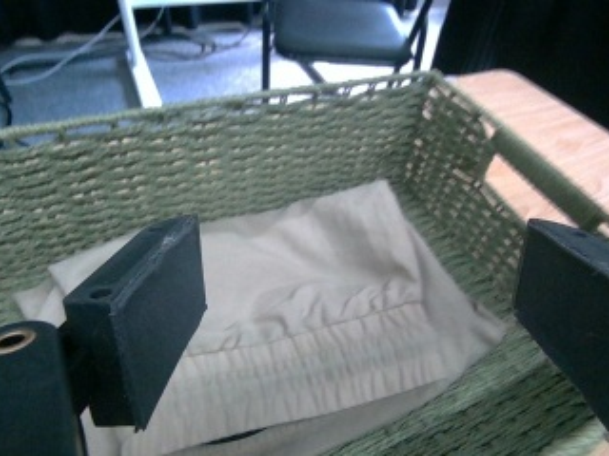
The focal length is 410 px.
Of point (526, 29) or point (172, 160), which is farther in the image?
point (526, 29)

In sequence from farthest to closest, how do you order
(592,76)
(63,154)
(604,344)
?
(592,76), (63,154), (604,344)

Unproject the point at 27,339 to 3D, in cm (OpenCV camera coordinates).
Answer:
(-4.2, 1.7, 6.4)

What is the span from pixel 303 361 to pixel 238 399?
0.04 meters

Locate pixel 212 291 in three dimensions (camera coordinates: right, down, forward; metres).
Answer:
(-0.061, 0.042, 0.276)

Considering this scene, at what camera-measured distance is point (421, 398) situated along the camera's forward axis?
0.25 metres

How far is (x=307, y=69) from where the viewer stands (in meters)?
1.82

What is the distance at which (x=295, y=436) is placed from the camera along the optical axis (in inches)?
9.19

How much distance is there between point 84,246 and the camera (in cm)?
30.4

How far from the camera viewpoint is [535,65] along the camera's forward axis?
139.5cm

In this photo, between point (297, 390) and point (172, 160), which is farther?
point (172, 160)

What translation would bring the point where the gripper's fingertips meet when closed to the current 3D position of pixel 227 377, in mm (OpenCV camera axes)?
(-55, 72, 109)

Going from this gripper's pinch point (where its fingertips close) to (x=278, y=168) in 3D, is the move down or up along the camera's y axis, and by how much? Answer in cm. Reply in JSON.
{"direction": "up", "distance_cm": 5.5}

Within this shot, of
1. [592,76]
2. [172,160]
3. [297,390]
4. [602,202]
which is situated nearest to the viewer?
[297,390]

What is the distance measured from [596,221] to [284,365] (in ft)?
0.65

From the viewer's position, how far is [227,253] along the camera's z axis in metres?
0.30

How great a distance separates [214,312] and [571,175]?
413 millimetres

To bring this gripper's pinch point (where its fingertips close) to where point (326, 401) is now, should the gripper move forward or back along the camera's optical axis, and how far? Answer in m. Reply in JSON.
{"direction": "forward", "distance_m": 0.109}

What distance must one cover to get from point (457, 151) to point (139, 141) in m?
0.24

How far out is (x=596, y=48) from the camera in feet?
3.93

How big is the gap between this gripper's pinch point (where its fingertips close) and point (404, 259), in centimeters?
16.8

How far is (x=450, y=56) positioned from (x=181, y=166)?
1.50 metres

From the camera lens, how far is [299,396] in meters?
0.22

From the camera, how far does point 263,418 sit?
0.21 meters

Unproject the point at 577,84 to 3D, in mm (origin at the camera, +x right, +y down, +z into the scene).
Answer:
(870, -458, 1271)

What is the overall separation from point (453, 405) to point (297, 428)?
0.10m

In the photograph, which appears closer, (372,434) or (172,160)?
(372,434)
